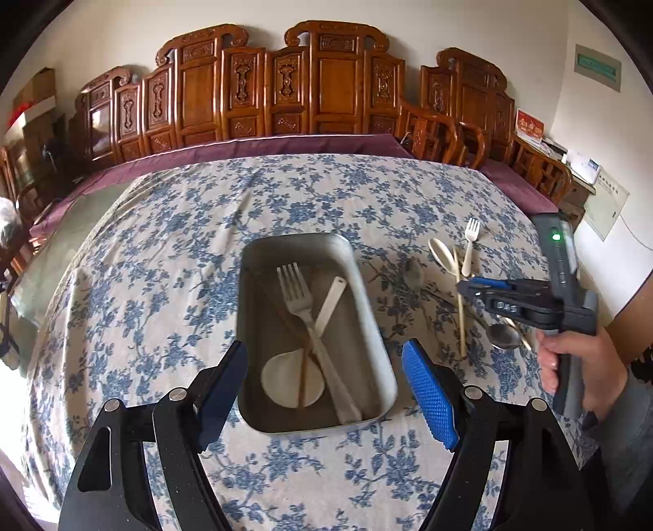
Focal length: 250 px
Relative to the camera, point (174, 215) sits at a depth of 41 cm.
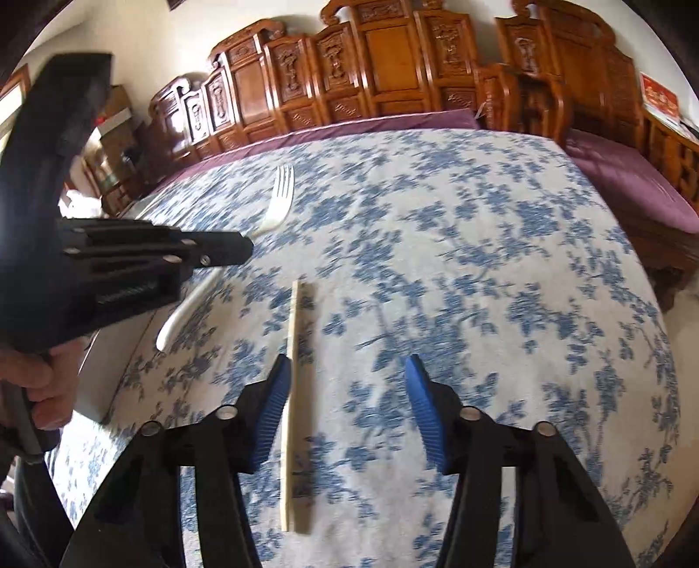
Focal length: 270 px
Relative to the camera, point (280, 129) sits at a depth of 113 cm.
